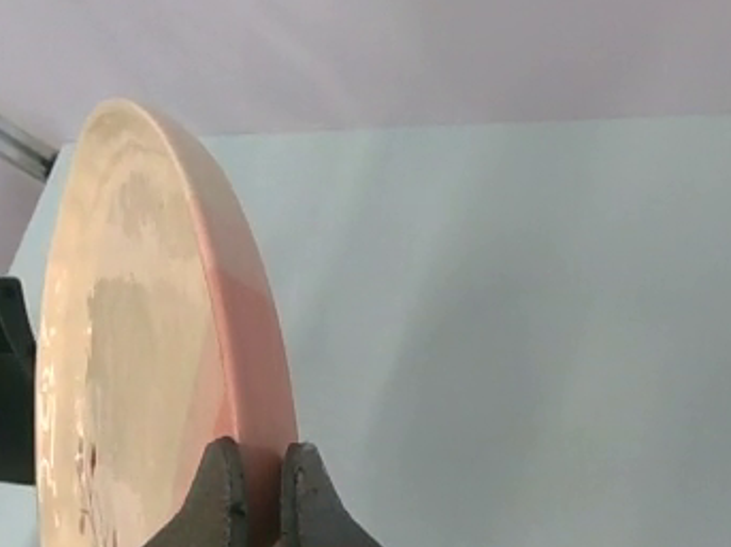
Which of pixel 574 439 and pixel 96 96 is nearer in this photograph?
pixel 574 439

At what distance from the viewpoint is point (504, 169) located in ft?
1.669

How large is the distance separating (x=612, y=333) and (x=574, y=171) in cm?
9.9

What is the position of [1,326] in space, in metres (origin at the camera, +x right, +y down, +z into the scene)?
(-0.178, 0.025, 0.390)

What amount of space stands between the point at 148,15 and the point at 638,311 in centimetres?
34.1

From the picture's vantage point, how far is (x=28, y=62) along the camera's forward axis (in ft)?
2.174

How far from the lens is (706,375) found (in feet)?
1.303

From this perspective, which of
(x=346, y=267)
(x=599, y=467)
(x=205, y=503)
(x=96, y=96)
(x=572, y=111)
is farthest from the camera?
(x=96, y=96)

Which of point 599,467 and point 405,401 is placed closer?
point 599,467

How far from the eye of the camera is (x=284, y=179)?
0.620 meters

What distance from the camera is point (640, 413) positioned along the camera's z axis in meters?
0.406

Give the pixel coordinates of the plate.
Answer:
(143, 316)

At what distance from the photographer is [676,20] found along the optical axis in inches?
14.94

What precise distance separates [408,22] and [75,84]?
0.346m

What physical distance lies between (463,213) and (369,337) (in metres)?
0.092

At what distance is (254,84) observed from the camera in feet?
1.873

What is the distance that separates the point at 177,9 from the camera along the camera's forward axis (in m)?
0.509

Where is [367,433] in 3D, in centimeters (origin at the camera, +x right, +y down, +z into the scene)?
(0.1, 9.3, 48.6)
